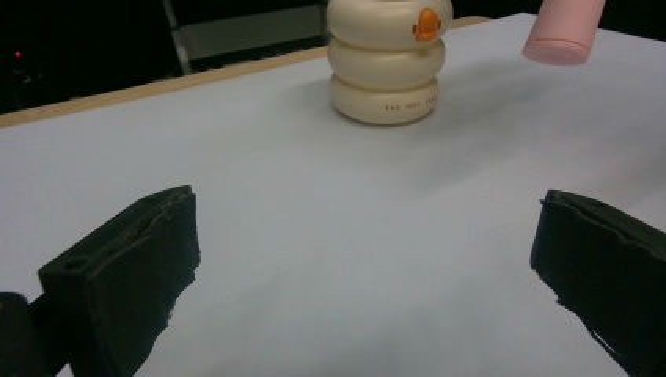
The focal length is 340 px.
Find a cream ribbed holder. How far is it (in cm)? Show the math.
Location: (387, 51)
Opposite edges: (329, 62), (443, 62)
Apparent size = 443 - 329 = 114 px
Physical size ~ 9.6 cm
Depth = focal length * physical size / apparent size = 340 * 9.6 / 114 = 28.6 cm
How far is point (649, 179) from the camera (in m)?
0.237
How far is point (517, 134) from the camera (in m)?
0.287
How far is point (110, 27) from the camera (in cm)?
142.0
